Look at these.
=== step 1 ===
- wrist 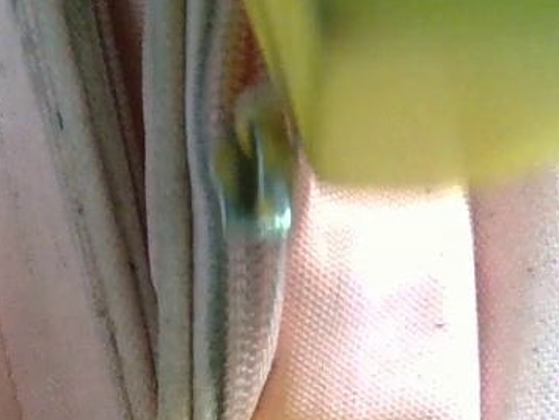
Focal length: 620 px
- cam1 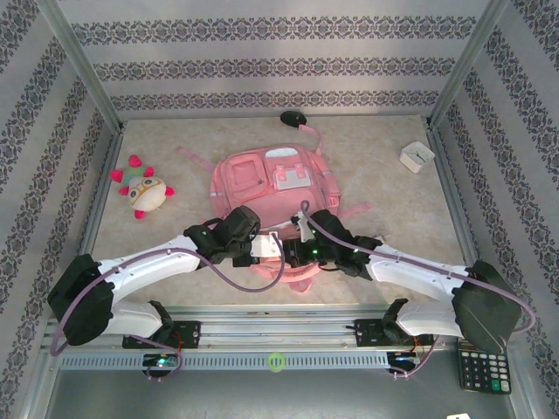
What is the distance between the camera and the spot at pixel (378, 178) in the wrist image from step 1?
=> 2.3 in
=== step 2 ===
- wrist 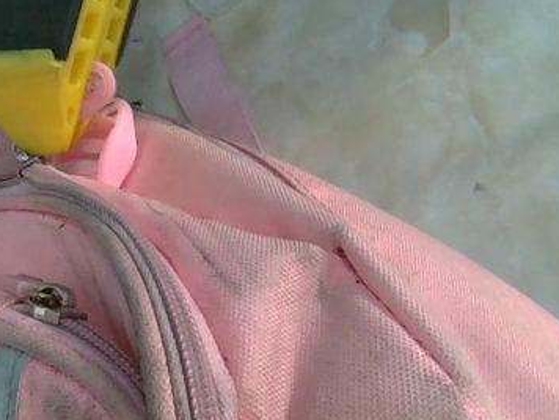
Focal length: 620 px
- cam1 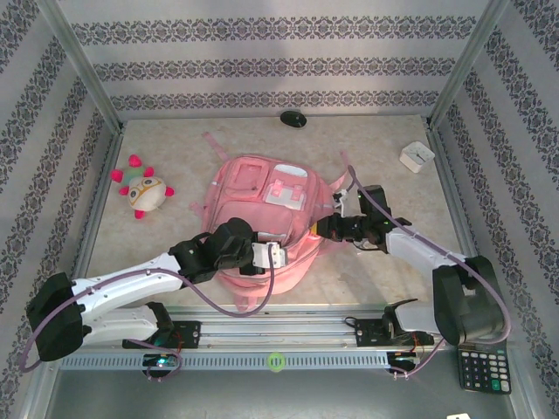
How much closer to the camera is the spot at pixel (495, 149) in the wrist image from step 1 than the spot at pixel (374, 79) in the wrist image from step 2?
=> 8.6 in
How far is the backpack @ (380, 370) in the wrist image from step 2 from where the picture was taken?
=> 4.6 in
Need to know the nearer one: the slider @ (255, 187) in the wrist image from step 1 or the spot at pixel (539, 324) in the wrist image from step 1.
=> the slider @ (255, 187) in the wrist image from step 1
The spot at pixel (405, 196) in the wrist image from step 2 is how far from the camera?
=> 9.7 in
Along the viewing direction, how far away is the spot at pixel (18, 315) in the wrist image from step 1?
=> 3.9 in
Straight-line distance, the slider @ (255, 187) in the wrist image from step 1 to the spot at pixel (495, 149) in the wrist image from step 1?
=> 1.0 in
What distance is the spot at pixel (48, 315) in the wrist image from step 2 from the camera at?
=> 4.9 in
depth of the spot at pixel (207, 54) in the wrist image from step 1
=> 2.7 in
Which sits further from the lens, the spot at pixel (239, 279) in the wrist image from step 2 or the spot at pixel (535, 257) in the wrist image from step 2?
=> the spot at pixel (535, 257) in the wrist image from step 2
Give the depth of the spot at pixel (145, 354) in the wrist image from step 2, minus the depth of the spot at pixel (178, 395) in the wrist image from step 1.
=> 1.2 in
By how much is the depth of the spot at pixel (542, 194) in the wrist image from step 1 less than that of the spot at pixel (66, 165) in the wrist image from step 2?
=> 3.9 in
